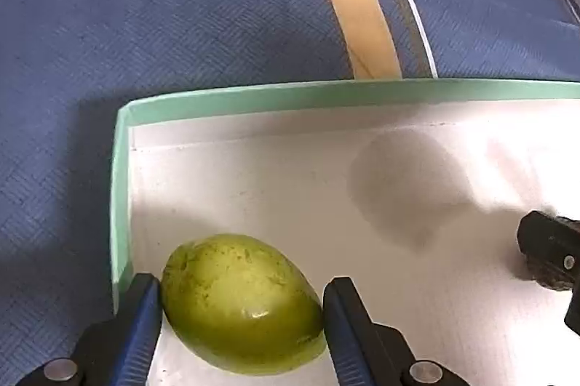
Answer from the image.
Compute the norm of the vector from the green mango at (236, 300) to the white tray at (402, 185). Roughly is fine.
0.10 metres.

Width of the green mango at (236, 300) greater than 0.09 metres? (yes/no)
No.

